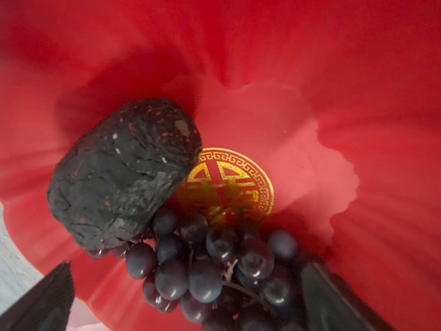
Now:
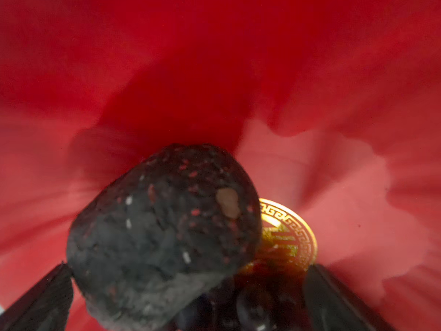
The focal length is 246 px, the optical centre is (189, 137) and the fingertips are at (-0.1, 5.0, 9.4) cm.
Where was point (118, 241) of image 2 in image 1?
[110, 165]
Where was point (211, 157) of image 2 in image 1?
[166, 103]
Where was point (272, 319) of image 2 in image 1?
[235, 249]
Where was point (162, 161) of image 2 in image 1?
[134, 108]
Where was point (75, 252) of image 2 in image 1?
[66, 188]
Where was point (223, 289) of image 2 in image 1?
[198, 232]
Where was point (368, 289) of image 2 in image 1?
[319, 229]
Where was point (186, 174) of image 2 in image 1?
[154, 113]
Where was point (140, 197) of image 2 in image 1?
[124, 132]
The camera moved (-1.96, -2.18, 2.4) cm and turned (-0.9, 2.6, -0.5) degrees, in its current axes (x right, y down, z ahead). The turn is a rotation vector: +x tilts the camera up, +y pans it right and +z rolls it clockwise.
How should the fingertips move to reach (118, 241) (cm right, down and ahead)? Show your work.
In image 1: (110, 165)
Lens distortion: small
Corrected for the turn = (110, 165) rotated by (0.9, -2.6, 0.5) degrees = (97, 161)
Parallax in y = 161 - 241 = -80 px
Pixels from centre = 161 - 137 = 24 px
Depth = (focal length * move down - pixels from centre * move ahead) / parallax = (246 * (-2.18) - 24 * 2.4) / (-80) = (-536.28 - 57.6) / (-80) = -593.88 / (-80) = 7.4 cm
Right of the camera ≈ -2.1 cm
Down from the camera ≈ 2.9 cm
Offset = (right, down, depth) - fingertips = (-2.1, 2.9, 7.4) - (-0.1, 5.0, 9.4) = (-2.0, -2.1, -2.0) cm
Between the fingers? no
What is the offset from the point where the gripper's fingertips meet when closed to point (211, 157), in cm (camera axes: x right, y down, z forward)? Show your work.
In image 1: (166, 103)
Lens distortion: small
Corrected for the turn = (166, 103) rotated by (0.9, -2.6, 0.5) degrees = (155, 99)
Parallax in y = 99 - 157 = -58 px
Pixels from centre = 99 - 137 = -38 px
Depth = (focal length * move down - pixels from centre * move ahead) / parallax = (246 * (-2.18) - (-38) * 2.4) / (-58) = (-536.28 - (-91.2)) / (-58) = -445.08 / (-58) = 7.7 cm
Right of the camera = (x - centre x) * depth / focal length = (211 - 189) * 7.7 / 246 = 0.7 cm
Down from the camera = (y - centre y) * depth / focal length = (157 - 137) * 7.7 / 246 = 0.6 cm
Offset = (right, down, depth) - fingertips = (0.7, 0.6, 7.7) - (-0.1, 5.0, 9.4) = (0.8, -4.4, -1.7) cm
Between the fingers? no
